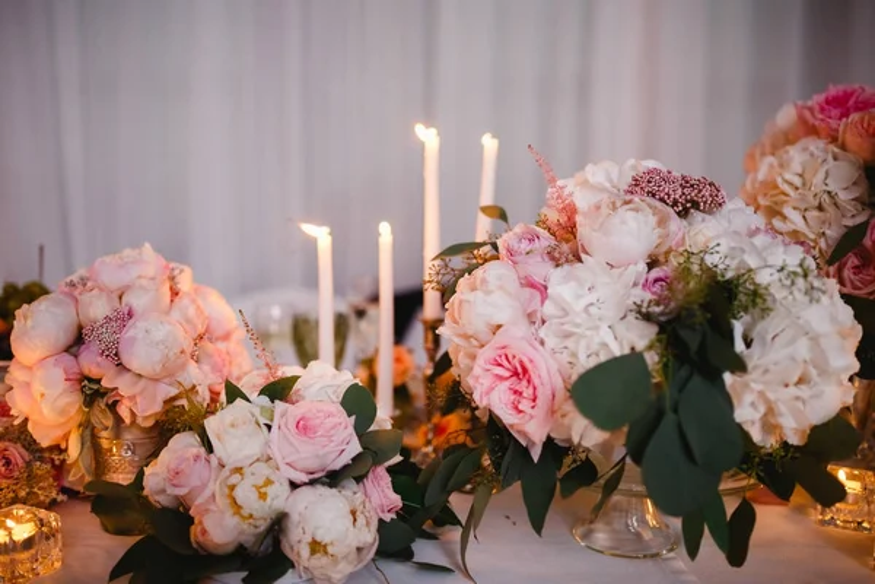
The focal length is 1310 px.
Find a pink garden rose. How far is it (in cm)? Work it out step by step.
Pixel: (518, 386)
Endpoints: (499, 330), (540, 454)
Size in the image = sqrt((540 - 499)^2 + (454 - 330)^2) = 131 px
Actual size ≈ 10.9 cm
Distance = focal length * actual size / size in the image = 1310 * 10.9 / 131 = 109.0 cm
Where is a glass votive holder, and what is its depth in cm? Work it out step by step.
Pixel: (852, 502)
Endpoints: (846, 529), (858, 469)
Size in the image = sqrt((858 - 846)^2 + (529 - 469)^2) = 61 px
Actual size ≈ 6.0 cm
Distance = focal length * actual size / size in the image = 1310 * 6.0 / 61 = 128.9 cm
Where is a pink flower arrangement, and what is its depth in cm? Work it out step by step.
Pixel: (120, 346)
Endpoints: (9, 381), (231, 311)
Size in the image = sqrt((231 - 9)^2 + (381 - 311)^2) = 233 px
Actual size ≈ 22.2 cm
Distance = focal length * actual size / size in the image = 1310 * 22.2 / 233 = 124.8 cm
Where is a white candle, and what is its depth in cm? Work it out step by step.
Pixel: (430, 215)
Endpoints: (430, 127), (432, 319)
Size in the image = sqrt((432 - 430)^2 + (319 - 127)^2) = 192 px
Actual size ≈ 20.5 cm
Distance = focal length * actual size / size in the image = 1310 * 20.5 / 192 = 139.9 cm
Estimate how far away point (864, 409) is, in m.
1.317
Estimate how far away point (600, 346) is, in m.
1.068
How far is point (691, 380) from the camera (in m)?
1.048
